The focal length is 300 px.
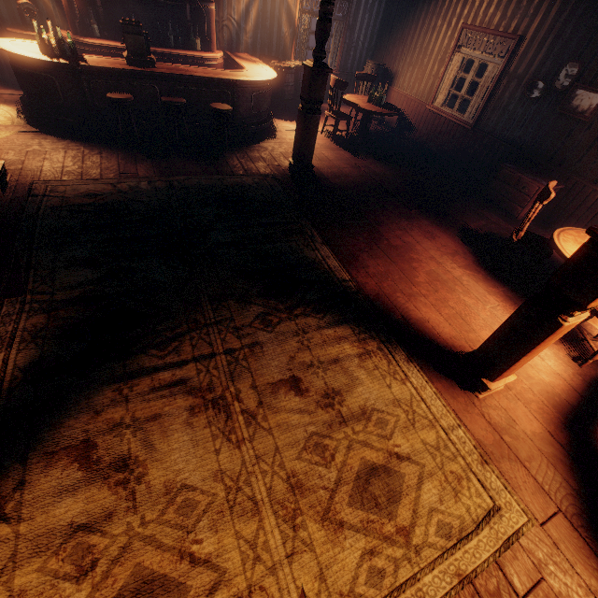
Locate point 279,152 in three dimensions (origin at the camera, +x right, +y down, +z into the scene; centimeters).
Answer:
(-40, -304, 621)

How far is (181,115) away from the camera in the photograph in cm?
552

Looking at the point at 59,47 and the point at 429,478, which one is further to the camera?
the point at 59,47

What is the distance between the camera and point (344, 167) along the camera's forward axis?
6.20 meters

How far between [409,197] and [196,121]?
456 centimetres

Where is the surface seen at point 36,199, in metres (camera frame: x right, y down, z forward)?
(-3.33, -1.26, 3.80)

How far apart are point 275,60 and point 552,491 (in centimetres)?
986

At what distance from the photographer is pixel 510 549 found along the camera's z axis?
2.03 meters

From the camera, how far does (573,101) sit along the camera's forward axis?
5246 millimetres

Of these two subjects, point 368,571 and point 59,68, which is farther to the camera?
point 59,68

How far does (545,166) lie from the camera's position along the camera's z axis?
19.0 ft

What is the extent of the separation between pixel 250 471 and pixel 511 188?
6.67m

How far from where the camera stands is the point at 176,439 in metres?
2.14

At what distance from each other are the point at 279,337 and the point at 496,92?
7.33 metres

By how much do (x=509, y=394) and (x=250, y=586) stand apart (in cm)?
272

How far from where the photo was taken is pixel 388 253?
168 inches

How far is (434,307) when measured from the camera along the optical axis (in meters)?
3.62

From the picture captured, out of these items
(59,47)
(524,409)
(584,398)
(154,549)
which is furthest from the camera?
(59,47)

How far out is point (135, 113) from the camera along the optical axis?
18.8ft

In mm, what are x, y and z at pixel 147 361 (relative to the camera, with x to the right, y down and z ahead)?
(-1274, 522, 2510)

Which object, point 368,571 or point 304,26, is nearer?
point 368,571

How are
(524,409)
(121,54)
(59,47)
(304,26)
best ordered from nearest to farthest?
(524,409) → (59,47) → (121,54) → (304,26)

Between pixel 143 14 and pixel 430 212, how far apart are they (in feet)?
25.4
